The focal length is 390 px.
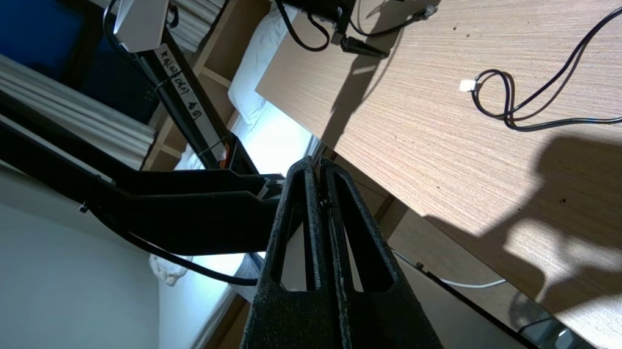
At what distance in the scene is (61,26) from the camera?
229.0 centimetres

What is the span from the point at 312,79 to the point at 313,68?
0.04 meters

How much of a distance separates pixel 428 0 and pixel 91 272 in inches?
75.27

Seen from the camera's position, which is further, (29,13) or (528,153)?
(29,13)

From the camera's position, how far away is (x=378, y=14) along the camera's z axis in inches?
29.58

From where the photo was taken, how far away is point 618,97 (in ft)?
1.05

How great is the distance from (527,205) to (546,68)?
0.455 feet

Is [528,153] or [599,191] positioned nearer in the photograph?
[599,191]

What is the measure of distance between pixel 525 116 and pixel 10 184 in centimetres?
255.0

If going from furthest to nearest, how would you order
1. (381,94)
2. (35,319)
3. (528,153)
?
(35,319) → (381,94) → (528,153)

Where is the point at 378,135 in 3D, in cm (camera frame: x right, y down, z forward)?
(9.6, -5.6, 58.6)

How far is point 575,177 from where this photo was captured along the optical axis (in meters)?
0.32

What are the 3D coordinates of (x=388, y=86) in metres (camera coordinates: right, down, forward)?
(0.115, -0.134, 0.616)

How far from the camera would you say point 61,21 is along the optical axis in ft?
7.48

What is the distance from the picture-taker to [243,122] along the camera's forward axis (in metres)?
1.73

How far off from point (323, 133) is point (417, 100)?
240 millimetres

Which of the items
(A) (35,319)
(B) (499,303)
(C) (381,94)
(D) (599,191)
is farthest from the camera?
(A) (35,319)

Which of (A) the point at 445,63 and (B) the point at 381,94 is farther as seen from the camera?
(B) the point at 381,94

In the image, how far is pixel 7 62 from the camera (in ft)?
7.19

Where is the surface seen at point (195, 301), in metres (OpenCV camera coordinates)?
(-0.455, 0.499, 1.499)

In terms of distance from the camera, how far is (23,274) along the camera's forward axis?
1.66 meters

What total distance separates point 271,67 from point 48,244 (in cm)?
150.1

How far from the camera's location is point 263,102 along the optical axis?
63.21 inches
